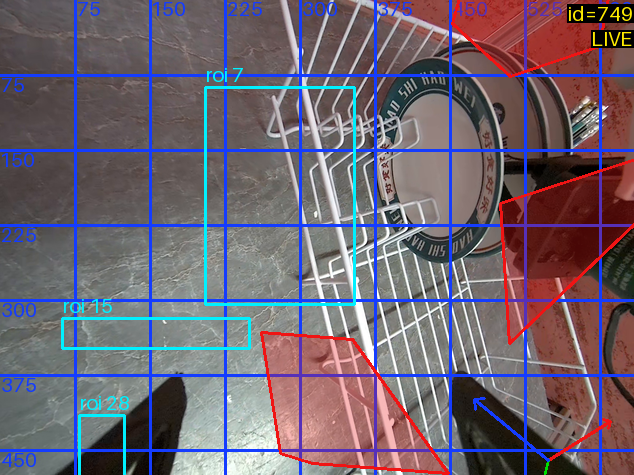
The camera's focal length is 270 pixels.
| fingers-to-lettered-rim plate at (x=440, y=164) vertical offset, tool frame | up 0.031 m |
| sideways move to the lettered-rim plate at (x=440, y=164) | right 0.121 m |
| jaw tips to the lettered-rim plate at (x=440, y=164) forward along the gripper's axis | 0.194 m |
